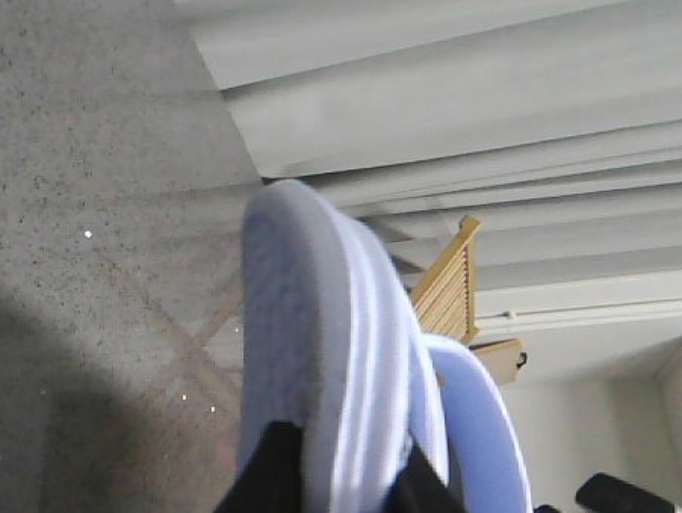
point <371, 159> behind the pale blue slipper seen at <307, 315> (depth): 83.8cm
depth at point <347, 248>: 11.6cm
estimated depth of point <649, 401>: 183.8cm
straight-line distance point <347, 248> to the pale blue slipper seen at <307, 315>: 1.3cm
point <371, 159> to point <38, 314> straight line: 61.1cm
